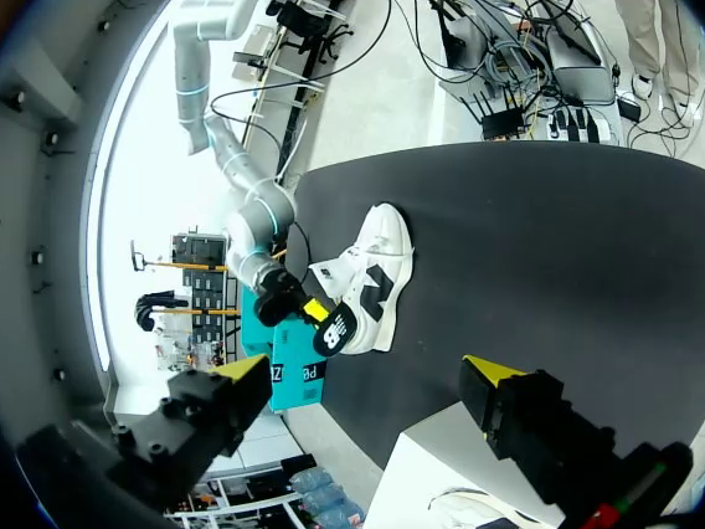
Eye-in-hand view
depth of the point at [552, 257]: 26 cm.
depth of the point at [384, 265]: 44 cm.
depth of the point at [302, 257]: 84 cm.
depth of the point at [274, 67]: 233 cm.
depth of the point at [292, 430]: 287 cm.
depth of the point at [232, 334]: 331 cm.
